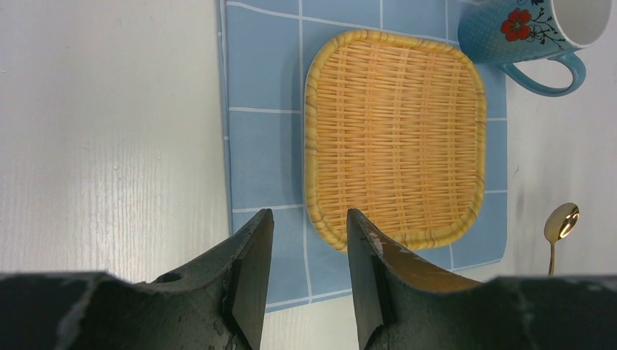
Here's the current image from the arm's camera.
**Question:** quick one: in the image, would the woven yellow square tray @ (395, 100) go down or up to get to the mug?
A. down B. up
**Answer:** B.

**Question:** Which side is the woven yellow square tray @ (395, 100) on compared to the mug in the image, right or left?
A. left B. right
**Answer:** A.

**Question:** Given that the square blue cloth @ (275, 30) won't move, must the woven yellow square tray @ (395, 100) go left or right to reach it?
A. right B. left
**Answer:** B.

**Question:** To reach the square blue cloth @ (275, 30), which vertical direction in the picture must the woven yellow square tray @ (395, 100) travel?
A. down B. up
**Answer:** B.

**Question:** Is advancing the gripper 32 centimeters too little to take its fingertips up to the square blue cloth @ (275, 30)?
A. No B. Yes
**Answer:** A.

